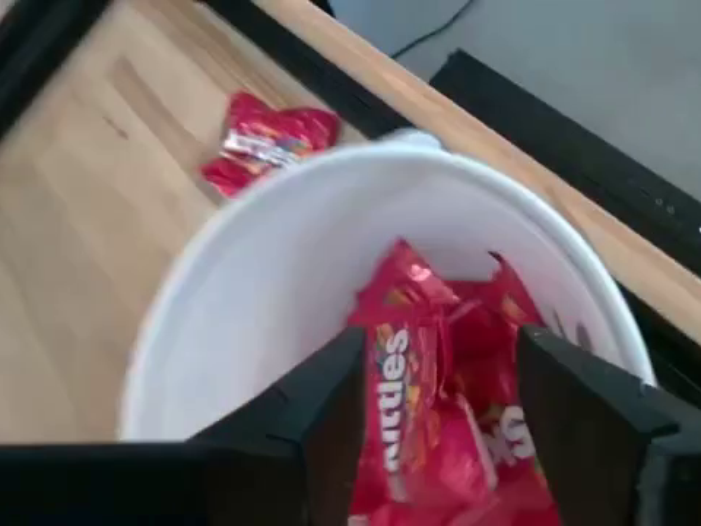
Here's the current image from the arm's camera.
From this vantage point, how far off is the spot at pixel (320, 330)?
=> 0.198 m.
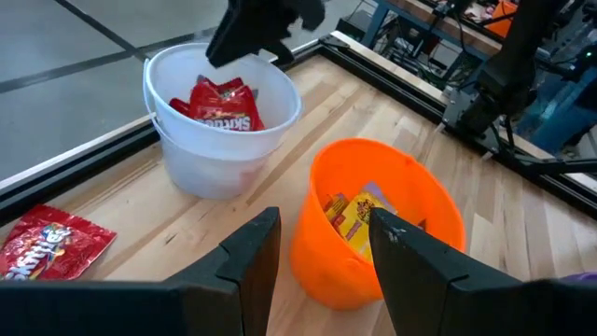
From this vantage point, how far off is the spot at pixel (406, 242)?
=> 0.078 m.
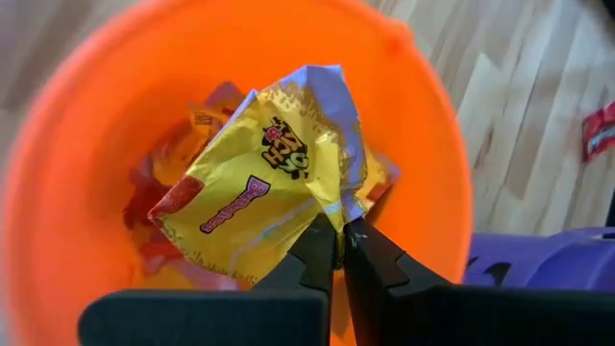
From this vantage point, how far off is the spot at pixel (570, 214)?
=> 0.376 m.
